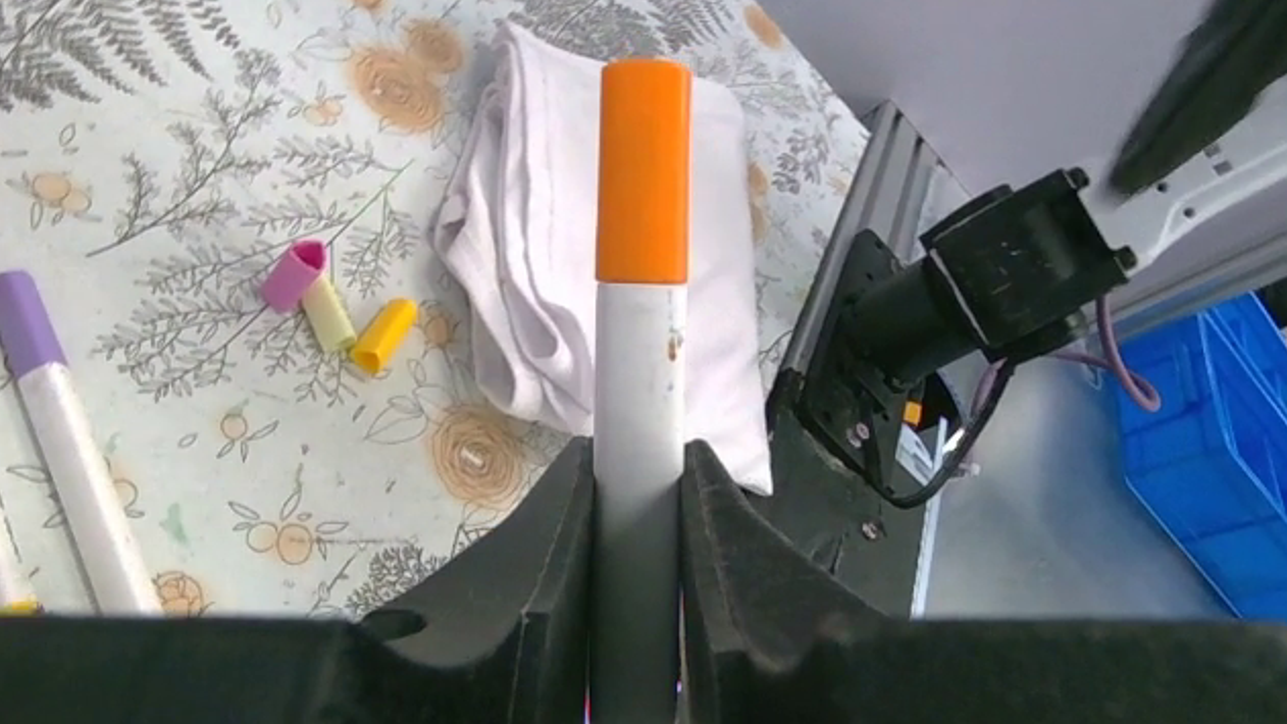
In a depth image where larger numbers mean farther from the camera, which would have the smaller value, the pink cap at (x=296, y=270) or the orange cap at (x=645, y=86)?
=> The orange cap
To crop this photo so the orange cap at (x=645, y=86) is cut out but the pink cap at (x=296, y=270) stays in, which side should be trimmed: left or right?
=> Right
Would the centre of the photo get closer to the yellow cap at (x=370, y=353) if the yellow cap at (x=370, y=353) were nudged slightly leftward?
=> No
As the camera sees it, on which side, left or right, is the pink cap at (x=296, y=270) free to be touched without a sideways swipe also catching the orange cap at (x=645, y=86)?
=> Left
